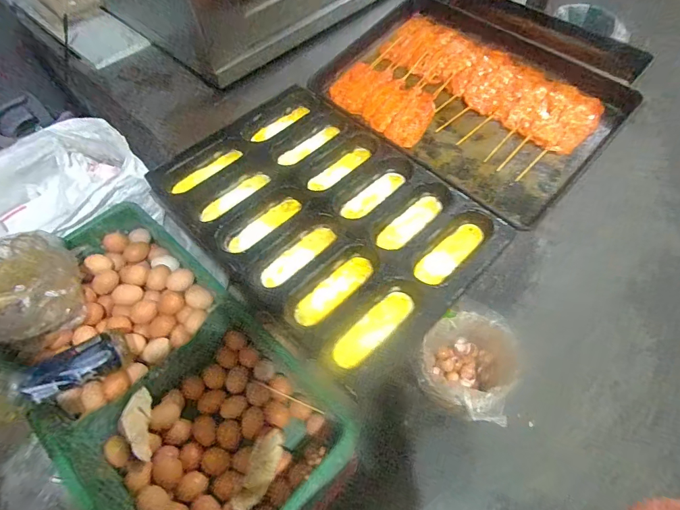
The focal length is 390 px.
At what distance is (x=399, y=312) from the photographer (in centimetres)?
63.6

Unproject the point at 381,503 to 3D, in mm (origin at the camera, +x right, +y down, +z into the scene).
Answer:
(122, 719, 1116)

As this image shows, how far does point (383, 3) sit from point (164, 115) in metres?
0.756

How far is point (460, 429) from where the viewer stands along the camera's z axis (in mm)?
1304

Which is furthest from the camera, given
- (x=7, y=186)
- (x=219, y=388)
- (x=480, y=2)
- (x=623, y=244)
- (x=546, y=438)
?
(x=623, y=244)

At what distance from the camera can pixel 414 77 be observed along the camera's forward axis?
0.916m

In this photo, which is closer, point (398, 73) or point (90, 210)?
point (90, 210)

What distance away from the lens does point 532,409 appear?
123.1 centimetres

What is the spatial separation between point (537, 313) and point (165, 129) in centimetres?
134.8

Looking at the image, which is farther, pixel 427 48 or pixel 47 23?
pixel 47 23

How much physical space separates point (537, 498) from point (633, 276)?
0.886 meters

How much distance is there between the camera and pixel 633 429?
3.883 feet

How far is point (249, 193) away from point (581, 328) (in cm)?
126.5

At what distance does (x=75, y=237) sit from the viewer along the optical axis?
763 mm

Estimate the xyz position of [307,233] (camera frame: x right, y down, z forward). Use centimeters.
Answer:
(-5.9, -4.0, 71.8)

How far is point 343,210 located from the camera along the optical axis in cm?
75.0

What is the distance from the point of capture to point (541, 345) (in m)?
1.316

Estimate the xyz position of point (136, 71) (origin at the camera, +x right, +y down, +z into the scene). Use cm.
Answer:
(-56.2, -50.7, 108.3)

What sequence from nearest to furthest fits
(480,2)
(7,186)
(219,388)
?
(219,388) → (7,186) → (480,2)

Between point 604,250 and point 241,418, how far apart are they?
1.450 m

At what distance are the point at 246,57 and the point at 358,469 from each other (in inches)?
46.88

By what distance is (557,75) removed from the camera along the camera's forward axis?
33.47 inches
